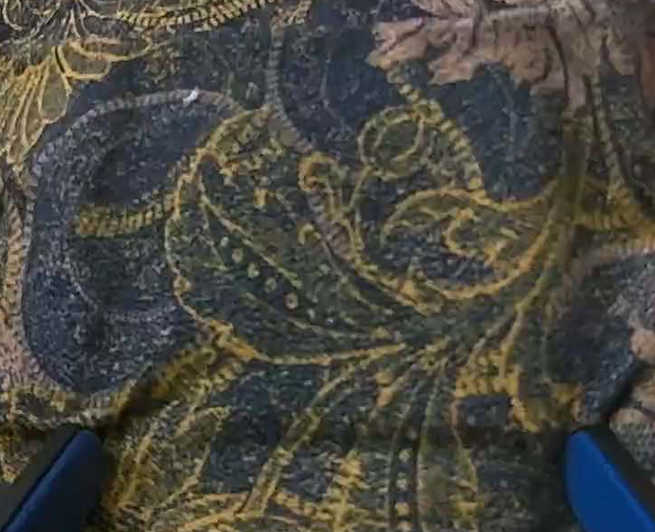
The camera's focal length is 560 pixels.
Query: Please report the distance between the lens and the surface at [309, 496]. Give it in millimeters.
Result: 93 millimeters.
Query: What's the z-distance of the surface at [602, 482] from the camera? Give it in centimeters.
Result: 8.2 centimeters.
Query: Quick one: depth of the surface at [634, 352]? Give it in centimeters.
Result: 9.8 centimeters.
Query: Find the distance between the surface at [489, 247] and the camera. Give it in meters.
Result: 0.111 meters.
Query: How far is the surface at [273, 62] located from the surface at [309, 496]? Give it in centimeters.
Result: 10.5 centimeters.
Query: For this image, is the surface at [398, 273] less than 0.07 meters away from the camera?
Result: Nope.
